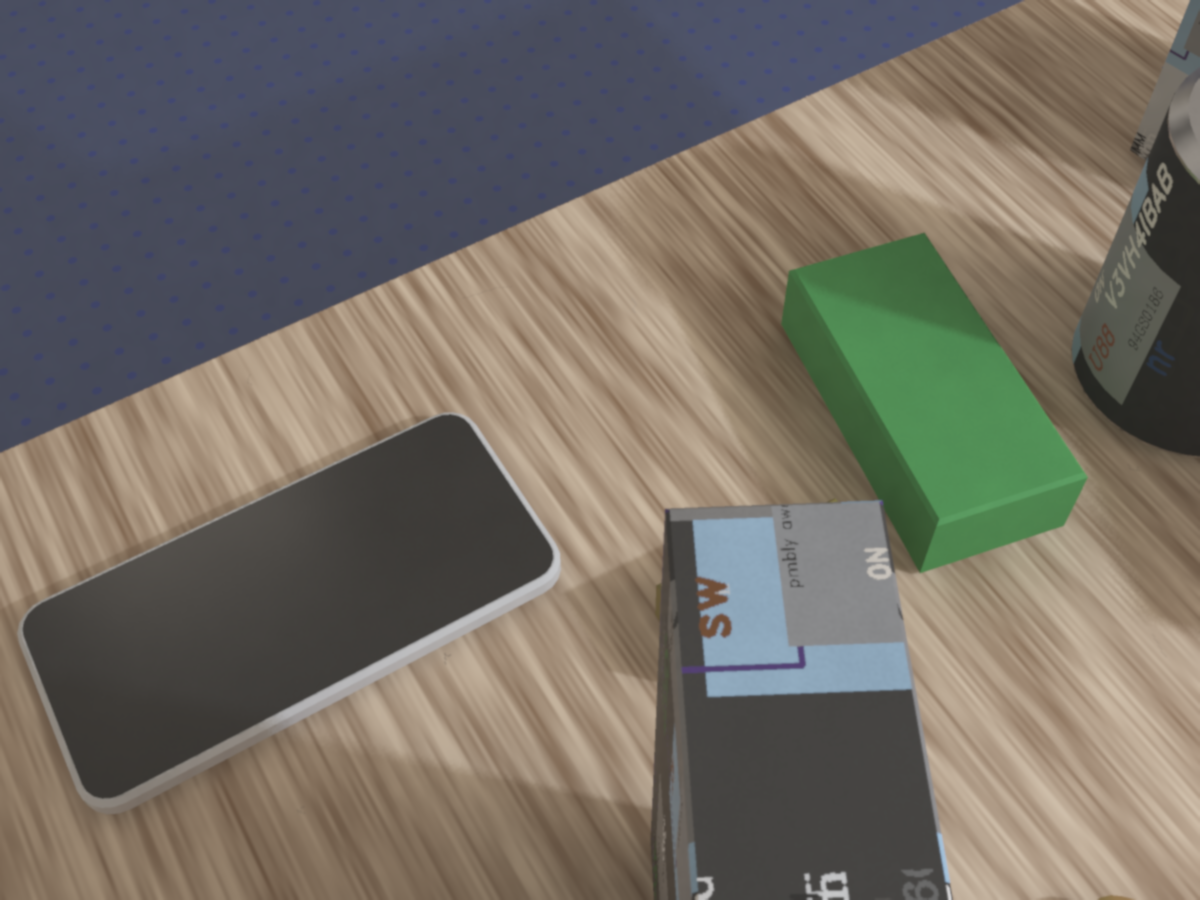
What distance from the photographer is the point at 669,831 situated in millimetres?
264

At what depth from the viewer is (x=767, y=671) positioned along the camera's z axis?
8.63 inches

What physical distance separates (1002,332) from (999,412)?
6.6 cm

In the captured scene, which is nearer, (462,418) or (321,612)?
(321,612)

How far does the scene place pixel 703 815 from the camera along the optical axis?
20.6 cm

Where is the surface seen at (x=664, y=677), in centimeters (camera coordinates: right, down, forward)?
(1.2, 4.3, 26.1)

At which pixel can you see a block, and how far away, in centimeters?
(929, 402), 42.4 centimeters

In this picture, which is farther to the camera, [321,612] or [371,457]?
[371,457]

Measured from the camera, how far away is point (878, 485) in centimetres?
43.5

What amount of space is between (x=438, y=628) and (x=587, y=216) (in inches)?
7.06

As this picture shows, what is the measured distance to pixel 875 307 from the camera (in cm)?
44.6

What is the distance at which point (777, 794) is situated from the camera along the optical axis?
208 millimetres

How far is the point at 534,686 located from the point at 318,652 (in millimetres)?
64

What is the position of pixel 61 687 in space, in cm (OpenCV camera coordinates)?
(-15.5, 6.8, 39.8)

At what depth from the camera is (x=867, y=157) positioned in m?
0.527

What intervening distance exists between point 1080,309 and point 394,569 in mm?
254

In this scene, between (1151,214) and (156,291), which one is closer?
(1151,214)

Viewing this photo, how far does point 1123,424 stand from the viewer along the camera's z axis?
1.463 ft
